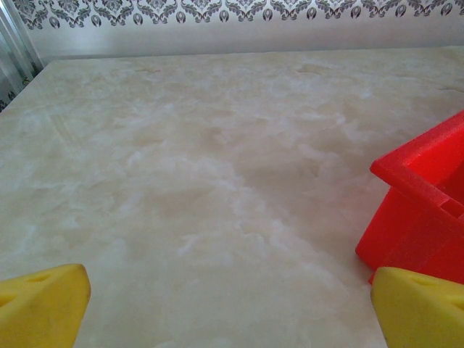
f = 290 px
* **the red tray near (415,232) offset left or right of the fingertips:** 85 millimetres to the right
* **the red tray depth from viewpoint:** 129 millimetres
